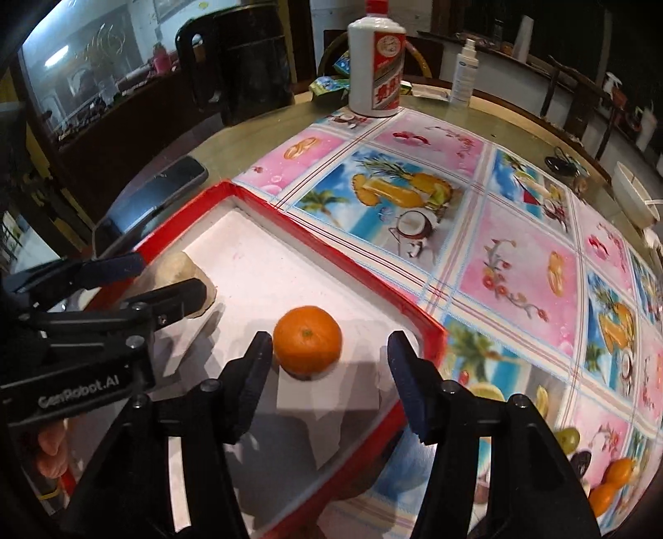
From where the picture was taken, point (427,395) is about 7.3cm away.
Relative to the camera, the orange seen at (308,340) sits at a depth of 11.9cm.
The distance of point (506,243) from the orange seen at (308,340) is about 19.3cm.
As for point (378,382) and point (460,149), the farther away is point (460,149).
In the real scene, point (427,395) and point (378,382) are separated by 6.7cm, point to point.
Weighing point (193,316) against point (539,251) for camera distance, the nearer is point (193,316).
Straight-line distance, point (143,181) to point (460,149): 49.6cm.
